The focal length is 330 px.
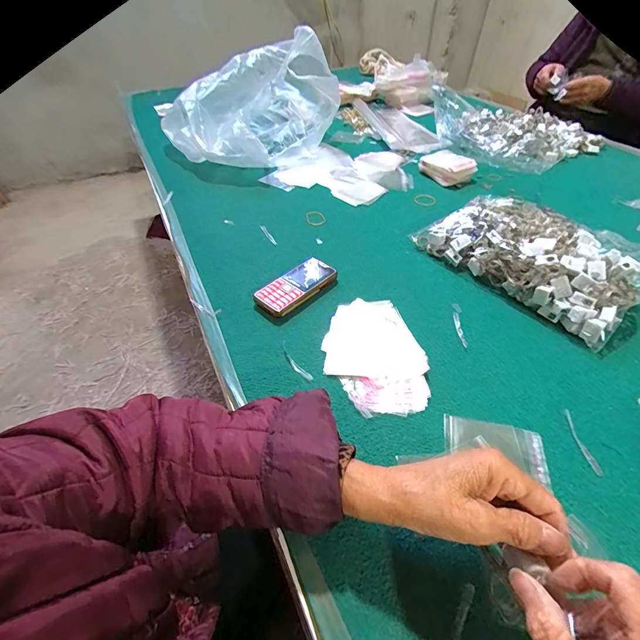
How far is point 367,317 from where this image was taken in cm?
44.7

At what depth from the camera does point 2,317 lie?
114.9 cm

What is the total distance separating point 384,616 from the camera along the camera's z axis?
0.25m

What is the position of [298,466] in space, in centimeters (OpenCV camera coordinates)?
(-1.6, 10.9, 24.9)

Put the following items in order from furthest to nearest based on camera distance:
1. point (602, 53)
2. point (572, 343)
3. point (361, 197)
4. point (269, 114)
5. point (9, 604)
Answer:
point (602, 53) → point (269, 114) → point (361, 197) → point (572, 343) → point (9, 604)

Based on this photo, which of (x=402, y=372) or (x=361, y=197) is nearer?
(x=402, y=372)

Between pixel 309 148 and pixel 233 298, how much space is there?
0.55 meters

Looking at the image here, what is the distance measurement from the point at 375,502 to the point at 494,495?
0.261ft

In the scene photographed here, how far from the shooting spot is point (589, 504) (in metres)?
0.30

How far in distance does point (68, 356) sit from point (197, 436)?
1057 millimetres

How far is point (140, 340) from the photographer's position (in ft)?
3.69

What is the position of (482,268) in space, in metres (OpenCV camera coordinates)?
(0.245, -0.078, 0.503)

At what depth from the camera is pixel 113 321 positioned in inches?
46.26

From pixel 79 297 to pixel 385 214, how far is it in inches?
46.84

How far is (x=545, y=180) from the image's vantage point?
0.75 metres

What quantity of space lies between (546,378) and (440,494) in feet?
0.85

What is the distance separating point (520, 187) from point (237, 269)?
2.100ft

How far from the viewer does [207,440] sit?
0.28 metres

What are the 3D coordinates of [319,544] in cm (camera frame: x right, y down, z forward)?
(-0.1, 18.7, 27.9)

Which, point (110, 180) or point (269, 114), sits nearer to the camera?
point (269, 114)

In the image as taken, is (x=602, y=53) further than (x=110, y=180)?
No

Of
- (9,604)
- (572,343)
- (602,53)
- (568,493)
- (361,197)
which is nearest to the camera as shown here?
(9,604)

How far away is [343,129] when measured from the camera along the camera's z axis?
39.44 inches
